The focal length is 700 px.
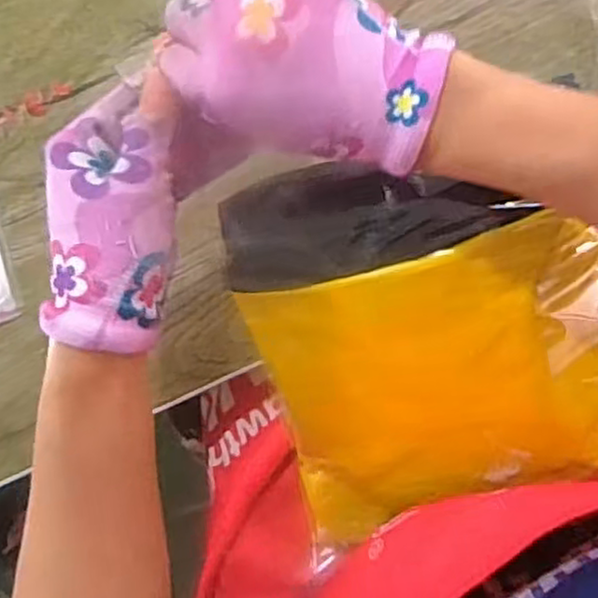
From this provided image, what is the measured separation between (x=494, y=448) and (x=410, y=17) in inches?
10.92

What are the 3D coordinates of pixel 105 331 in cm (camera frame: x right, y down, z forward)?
(-8.2, 1.2, 30.8)

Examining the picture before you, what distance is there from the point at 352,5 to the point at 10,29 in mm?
300

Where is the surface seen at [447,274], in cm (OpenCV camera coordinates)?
(7.6, -1.4, 35.1)

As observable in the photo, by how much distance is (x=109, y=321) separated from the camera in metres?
0.310

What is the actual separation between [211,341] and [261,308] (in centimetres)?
9.9

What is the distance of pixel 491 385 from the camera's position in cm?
39.0

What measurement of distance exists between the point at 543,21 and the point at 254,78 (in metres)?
0.263

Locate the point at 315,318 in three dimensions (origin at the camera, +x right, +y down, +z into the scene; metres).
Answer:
(0.010, 0.008, 0.375)

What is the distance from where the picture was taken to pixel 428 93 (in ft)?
0.892

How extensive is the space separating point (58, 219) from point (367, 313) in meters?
0.159

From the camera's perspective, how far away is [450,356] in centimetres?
38.1

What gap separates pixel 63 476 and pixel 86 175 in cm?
13.6

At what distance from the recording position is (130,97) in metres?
0.321

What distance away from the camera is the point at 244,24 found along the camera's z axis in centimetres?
25.6

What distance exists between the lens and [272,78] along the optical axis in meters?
0.264

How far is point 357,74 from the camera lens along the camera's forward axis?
0.271 metres

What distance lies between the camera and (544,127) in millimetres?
280
